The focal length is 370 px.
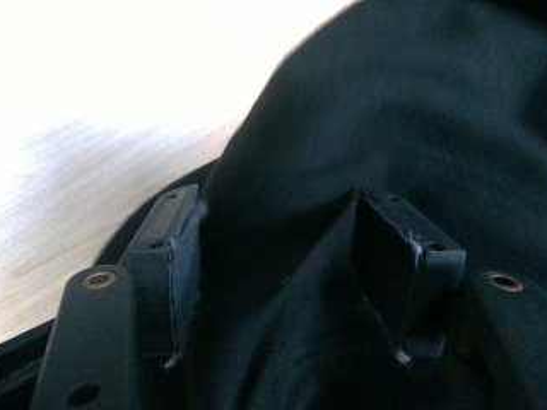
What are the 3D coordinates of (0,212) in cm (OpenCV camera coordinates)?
(-20.2, 0.6, 25.9)

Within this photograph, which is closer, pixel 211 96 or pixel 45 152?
pixel 45 152

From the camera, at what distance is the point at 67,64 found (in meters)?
0.294

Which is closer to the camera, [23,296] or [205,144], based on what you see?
[23,296]

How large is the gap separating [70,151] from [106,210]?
0.183 feet

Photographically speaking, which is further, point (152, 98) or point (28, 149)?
point (152, 98)

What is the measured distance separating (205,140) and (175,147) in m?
0.030

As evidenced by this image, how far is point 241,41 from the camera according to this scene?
37.4 cm

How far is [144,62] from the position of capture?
1.063 feet

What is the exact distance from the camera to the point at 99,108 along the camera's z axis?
30.0 cm

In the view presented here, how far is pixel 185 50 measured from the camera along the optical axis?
0.344 m

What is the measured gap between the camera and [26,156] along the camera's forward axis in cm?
27.1

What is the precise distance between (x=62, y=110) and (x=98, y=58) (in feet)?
0.184

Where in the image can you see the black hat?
[436, 103]

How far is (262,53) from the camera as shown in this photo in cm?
38.3

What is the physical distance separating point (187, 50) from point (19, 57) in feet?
0.460

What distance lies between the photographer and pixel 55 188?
0.910 ft

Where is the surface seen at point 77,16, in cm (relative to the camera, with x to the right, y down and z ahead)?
(-16.7, -16.2, 30.3)
